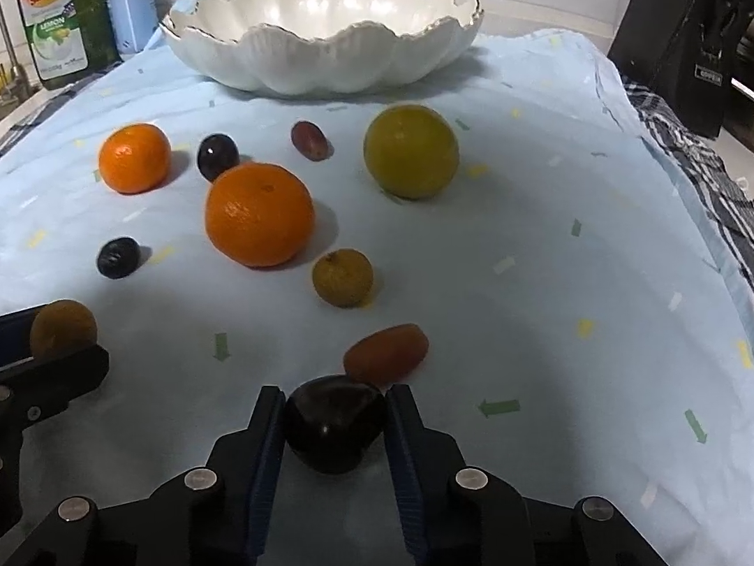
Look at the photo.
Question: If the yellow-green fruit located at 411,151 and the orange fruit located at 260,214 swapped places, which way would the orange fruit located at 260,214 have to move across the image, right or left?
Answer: Right

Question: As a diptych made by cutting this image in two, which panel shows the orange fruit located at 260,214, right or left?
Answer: Left

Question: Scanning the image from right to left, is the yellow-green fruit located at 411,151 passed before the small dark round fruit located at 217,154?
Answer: Yes

